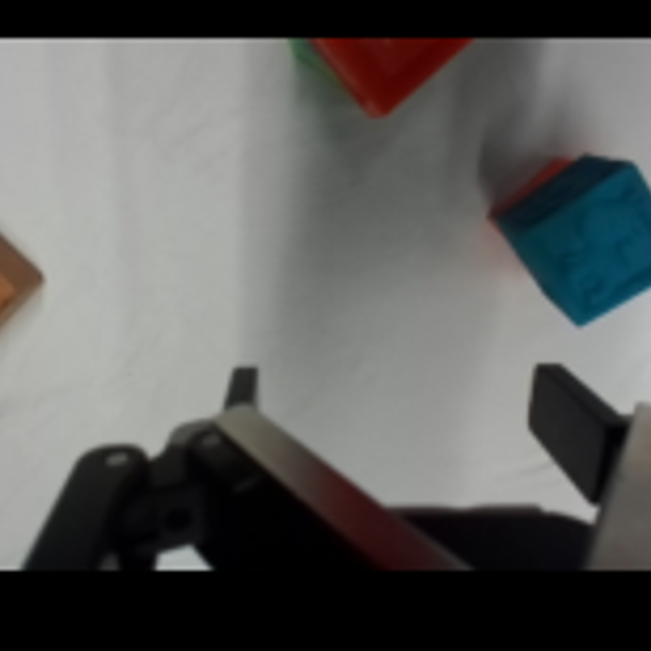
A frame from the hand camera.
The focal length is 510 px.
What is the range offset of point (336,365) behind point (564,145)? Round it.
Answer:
0.05 m
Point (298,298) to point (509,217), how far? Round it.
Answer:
0.14 m
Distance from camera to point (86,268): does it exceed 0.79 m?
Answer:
no
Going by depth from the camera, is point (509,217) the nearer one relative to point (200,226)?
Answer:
yes
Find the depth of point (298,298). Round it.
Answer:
0.35 m
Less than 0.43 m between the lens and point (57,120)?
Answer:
yes
